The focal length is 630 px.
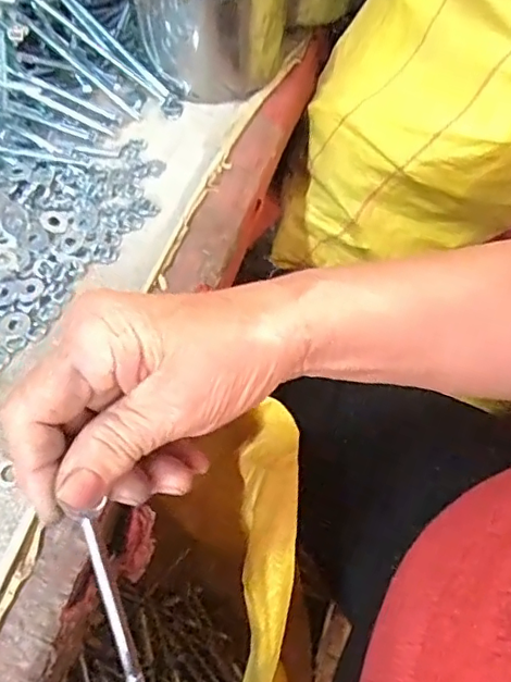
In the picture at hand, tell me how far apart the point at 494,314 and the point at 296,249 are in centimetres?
32.0

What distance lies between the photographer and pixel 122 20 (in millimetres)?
518

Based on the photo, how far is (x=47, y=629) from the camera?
0.969ft

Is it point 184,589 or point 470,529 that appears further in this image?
point 184,589

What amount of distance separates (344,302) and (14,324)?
0.693 ft

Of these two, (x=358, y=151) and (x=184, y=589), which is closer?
(x=358, y=151)

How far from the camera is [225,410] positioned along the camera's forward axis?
24.5cm

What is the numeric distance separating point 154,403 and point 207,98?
0.353 m

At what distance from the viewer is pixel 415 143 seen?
1.651 ft

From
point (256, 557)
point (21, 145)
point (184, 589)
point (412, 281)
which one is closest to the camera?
point (412, 281)

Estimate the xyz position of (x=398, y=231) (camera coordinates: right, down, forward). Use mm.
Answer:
(131, -101, 574)

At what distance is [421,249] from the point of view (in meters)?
0.585

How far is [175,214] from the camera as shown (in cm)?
43.9

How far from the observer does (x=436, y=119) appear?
48.7 centimetres

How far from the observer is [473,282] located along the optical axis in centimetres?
29.8

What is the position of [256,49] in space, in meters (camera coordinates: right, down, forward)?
(0.000, -0.232, 0.492)

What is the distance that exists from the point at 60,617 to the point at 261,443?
202 millimetres

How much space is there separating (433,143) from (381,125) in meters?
0.046

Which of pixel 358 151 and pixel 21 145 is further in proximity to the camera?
pixel 358 151

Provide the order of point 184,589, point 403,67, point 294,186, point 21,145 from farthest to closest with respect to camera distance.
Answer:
point 184,589
point 294,186
point 403,67
point 21,145

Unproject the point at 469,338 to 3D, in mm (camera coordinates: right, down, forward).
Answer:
(102, -1, 300)

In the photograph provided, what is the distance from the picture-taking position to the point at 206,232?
0.436 meters

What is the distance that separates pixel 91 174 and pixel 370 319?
0.872 ft
